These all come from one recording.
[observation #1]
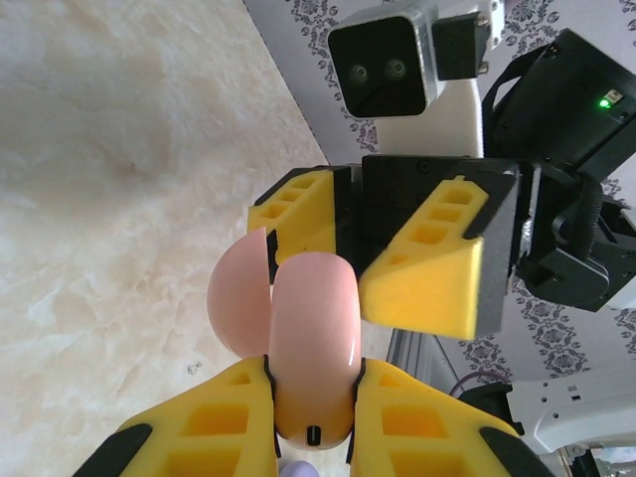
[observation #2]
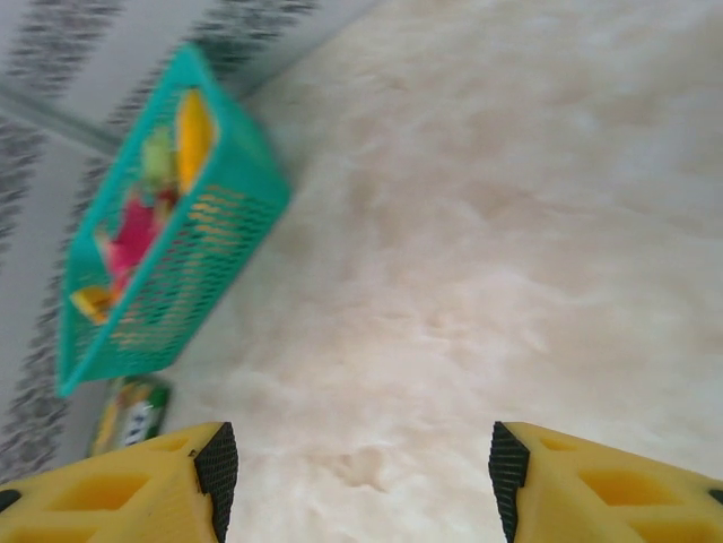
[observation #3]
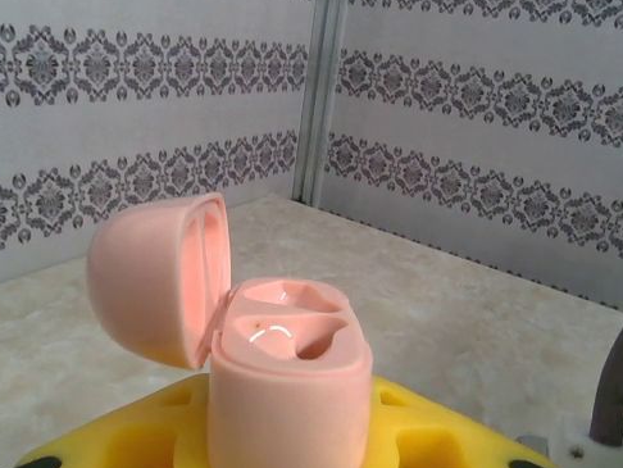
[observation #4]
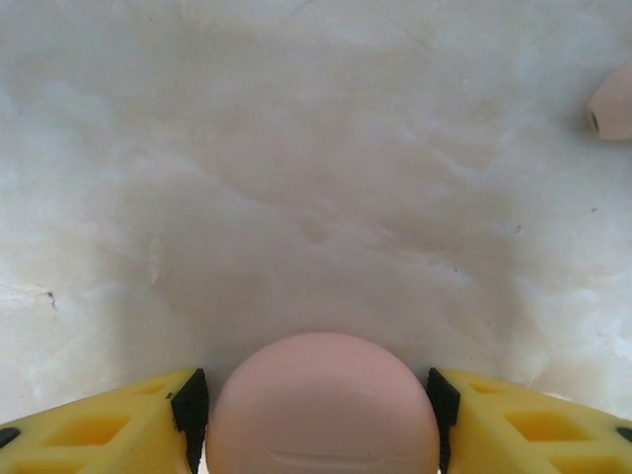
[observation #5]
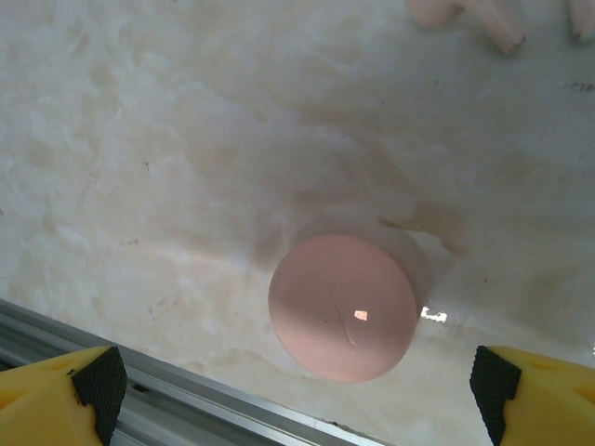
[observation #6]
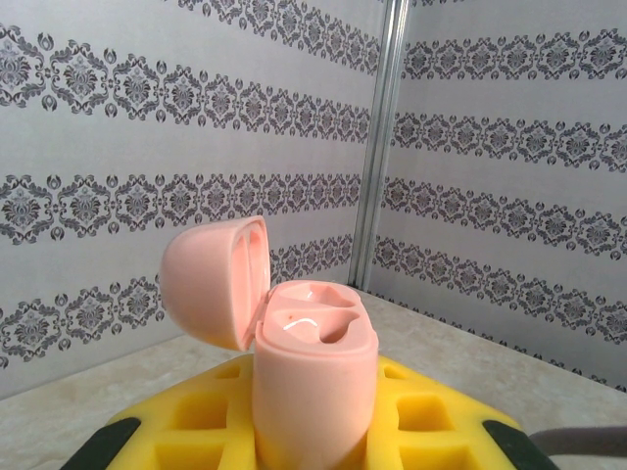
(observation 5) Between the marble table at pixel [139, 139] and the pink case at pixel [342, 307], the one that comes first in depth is the pink case.
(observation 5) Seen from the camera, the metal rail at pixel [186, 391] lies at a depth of 180 mm.
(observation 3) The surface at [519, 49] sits 661 mm from the camera.
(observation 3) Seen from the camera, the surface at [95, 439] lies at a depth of 66 mm.
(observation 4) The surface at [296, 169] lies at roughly 81 mm from the camera.
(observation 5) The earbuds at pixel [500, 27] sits 94 mm from the camera.
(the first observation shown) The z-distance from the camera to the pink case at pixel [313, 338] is 80 mm.
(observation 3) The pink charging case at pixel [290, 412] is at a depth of 56 mm.
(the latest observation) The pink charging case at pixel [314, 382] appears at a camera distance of 57 mm.
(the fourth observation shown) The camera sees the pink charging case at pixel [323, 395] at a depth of 74 mm.
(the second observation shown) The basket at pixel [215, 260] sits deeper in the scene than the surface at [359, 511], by 156 mm.
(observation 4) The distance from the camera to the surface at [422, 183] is 81 mm.
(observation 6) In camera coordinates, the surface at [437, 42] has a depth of 733 mm.
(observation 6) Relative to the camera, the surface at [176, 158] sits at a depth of 500 mm.
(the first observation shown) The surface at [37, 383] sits 192 mm from the camera.
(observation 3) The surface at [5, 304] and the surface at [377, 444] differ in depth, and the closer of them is the surface at [377, 444].
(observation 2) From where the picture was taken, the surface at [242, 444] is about 397 mm away.
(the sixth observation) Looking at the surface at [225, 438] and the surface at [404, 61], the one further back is the surface at [404, 61].
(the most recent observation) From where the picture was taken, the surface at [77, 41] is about 386 mm away.
